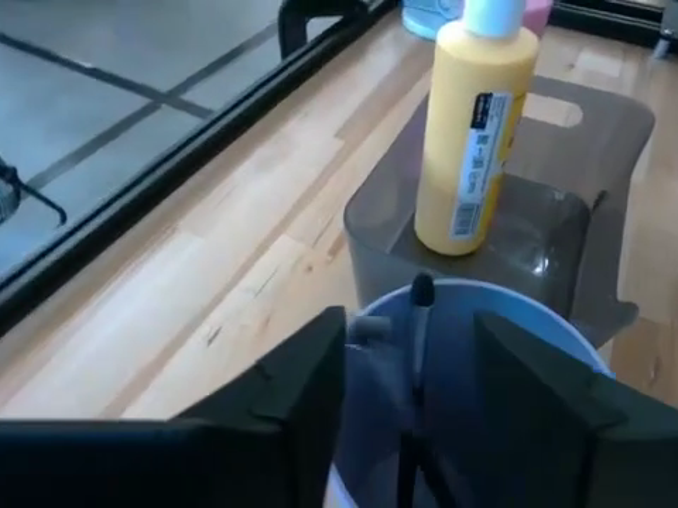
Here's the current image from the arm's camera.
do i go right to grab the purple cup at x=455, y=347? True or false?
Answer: true
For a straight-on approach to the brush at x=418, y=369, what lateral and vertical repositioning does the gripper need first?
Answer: 5 millimeters right, 27 millimeters down
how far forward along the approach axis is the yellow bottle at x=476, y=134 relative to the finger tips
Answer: ~144 millimeters
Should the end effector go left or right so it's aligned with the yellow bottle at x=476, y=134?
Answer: right
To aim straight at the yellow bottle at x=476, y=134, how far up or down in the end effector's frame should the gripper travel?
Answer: 35 millimeters up
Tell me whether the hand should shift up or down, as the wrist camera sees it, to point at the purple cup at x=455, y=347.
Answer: down
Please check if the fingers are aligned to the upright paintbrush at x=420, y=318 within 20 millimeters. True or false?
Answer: true
